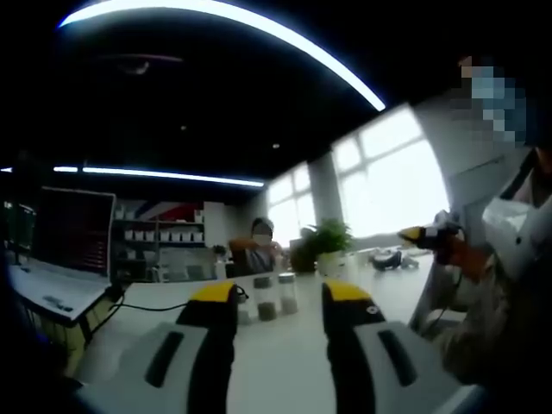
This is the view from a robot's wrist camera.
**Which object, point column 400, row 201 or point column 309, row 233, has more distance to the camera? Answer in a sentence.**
That would be point column 400, row 201.

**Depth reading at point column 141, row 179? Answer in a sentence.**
It's about 406 centimeters away.

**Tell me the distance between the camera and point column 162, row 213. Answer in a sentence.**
I'd estimate 456 centimeters.

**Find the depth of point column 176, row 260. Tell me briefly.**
Maybe 134 centimeters.

